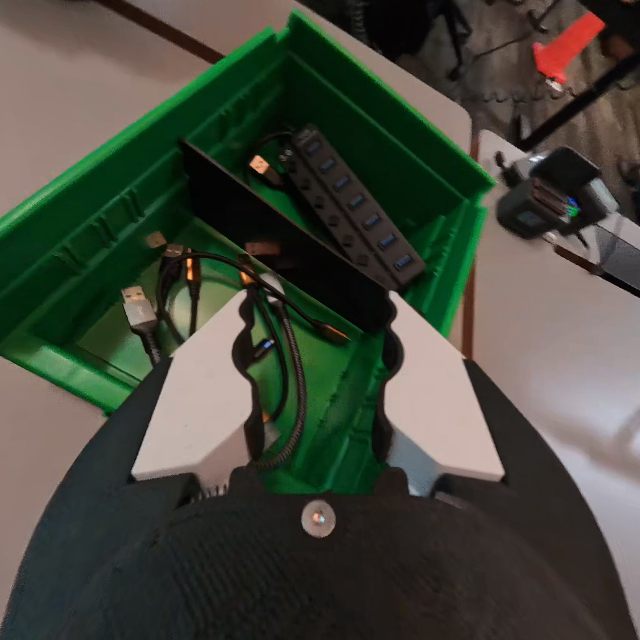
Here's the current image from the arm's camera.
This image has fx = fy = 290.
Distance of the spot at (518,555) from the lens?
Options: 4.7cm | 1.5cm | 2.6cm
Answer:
4.7cm
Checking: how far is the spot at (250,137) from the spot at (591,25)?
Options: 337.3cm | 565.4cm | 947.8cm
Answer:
337.3cm
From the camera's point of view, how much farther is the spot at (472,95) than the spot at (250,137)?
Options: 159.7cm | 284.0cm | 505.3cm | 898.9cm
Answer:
159.7cm
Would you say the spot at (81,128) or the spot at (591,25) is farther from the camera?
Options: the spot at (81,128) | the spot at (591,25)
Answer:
the spot at (591,25)
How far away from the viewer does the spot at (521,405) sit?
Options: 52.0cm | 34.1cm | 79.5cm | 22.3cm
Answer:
34.1cm
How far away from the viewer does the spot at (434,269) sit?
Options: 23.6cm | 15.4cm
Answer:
23.6cm
